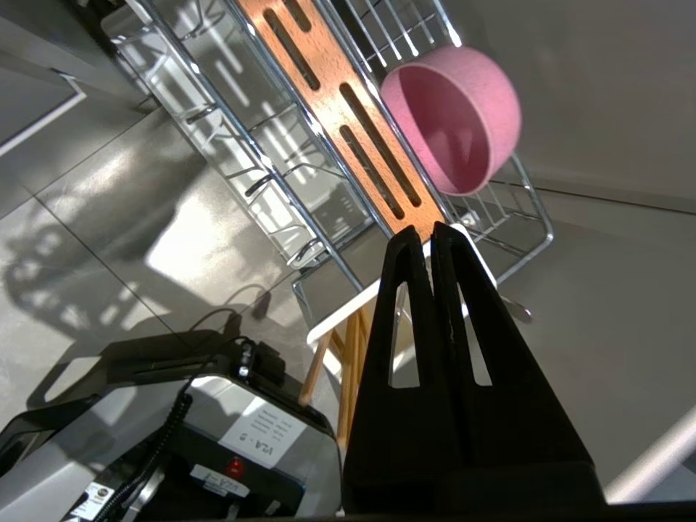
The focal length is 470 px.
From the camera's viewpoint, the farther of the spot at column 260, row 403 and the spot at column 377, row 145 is the spot at column 260, row 403.
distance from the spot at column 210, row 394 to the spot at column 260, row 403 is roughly 7.6 centimeters
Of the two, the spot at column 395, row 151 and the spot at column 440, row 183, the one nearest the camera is the spot at column 395, row 151.
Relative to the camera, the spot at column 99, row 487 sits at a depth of 73.8 centimeters.
